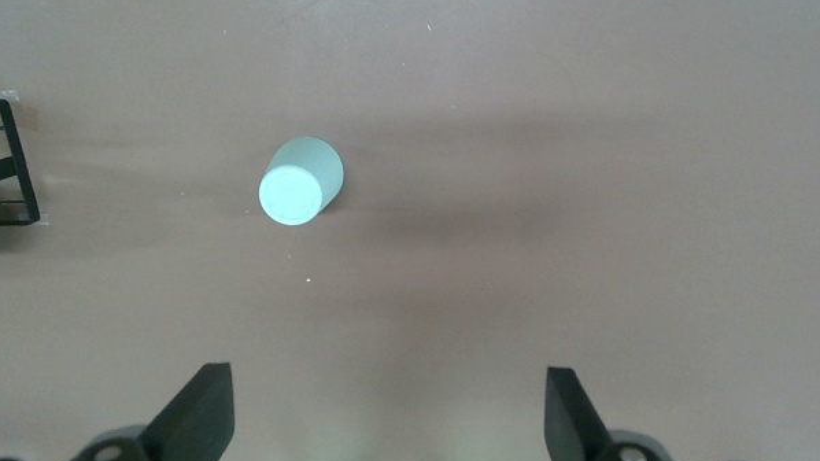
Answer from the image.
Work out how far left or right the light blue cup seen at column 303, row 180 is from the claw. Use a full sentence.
To be in line with the light blue cup seen at column 303, row 180, the fingertips should slide 0.096 m left.

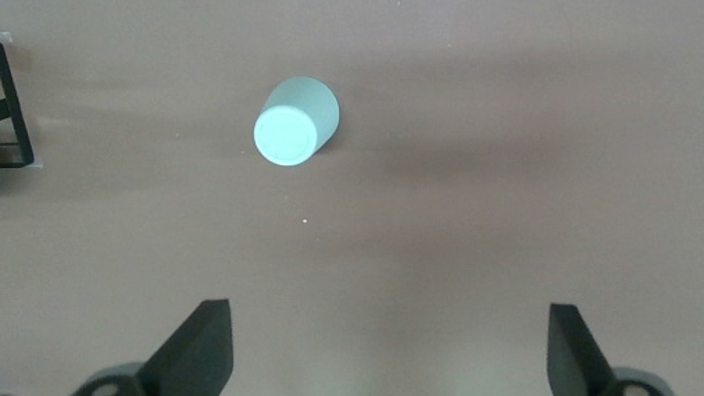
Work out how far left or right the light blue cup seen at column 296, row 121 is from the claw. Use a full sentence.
To be in line with the light blue cup seen at column 296, row 121, the fingertips should slide 0.102 m left.

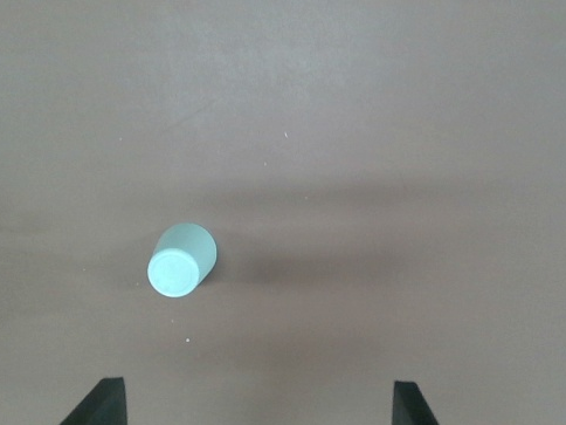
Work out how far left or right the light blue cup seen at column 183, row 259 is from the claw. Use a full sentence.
To be in line with the light blue cup seen at column 183, row 259, the fingertips should slide 0.105 m left.

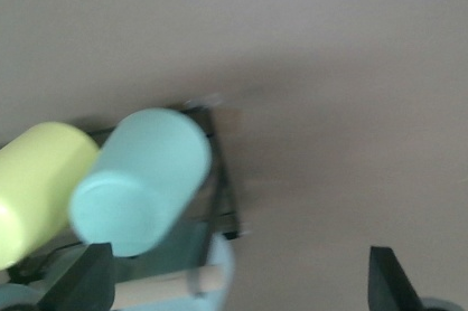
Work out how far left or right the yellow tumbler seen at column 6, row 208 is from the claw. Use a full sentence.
To be in line with the yellow tumbler seen at column 6, row 208, the fingertips should slide 0.138 m left.

